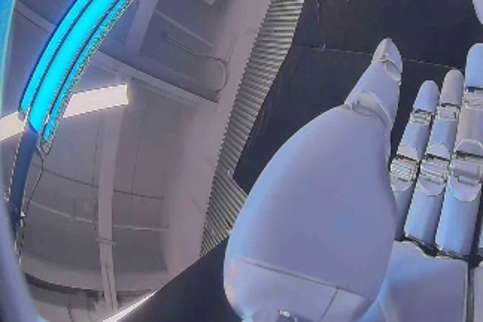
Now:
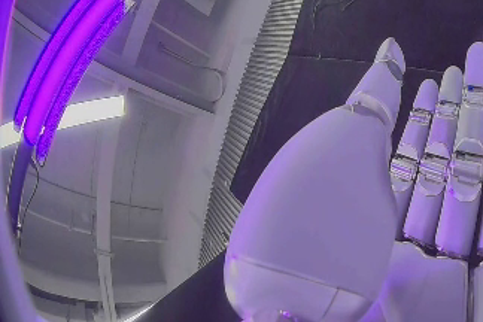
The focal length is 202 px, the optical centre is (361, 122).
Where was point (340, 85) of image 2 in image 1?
[343, 77]
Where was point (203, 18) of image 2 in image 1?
[206, 8]
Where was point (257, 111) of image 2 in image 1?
[260, 100]
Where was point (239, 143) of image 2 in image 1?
[242, 133]
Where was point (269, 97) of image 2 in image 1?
[272, 87]
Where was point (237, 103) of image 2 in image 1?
[240, 93]
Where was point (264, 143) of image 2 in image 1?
[267, 133]
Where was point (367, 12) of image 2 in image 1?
[371, 5]
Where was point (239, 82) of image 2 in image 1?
[242, 72]
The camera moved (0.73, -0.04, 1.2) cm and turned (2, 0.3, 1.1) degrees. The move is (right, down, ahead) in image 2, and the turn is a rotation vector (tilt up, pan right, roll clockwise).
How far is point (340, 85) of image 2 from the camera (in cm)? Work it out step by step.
Match in image 1: (343, 77)
Lens distortion: too large to triangulate
Depth by eye ~ 89.8 cm
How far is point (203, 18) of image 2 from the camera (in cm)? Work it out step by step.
Match in image 1: (206, 8)
Lens distortion: too large to triangulate
Depth by eye ~ 148.2 cm
